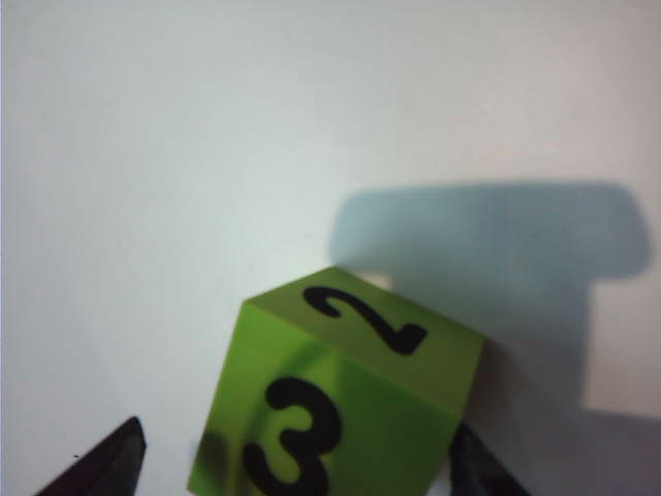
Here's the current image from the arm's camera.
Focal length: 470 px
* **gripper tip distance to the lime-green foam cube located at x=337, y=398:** 13 millimetres
